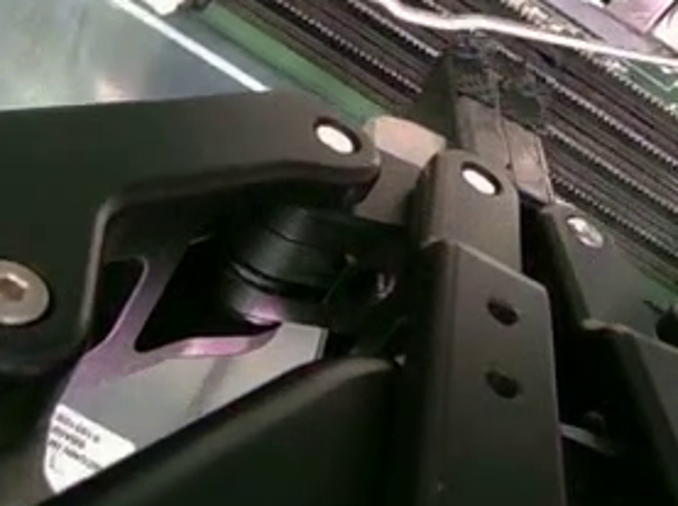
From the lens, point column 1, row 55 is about 8 inches away.
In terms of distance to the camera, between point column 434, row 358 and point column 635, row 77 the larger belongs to point column 635, row 77.
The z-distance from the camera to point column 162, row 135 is 4 inches.
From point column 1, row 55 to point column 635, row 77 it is 5 inches.
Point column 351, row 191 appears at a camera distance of 4 inches.
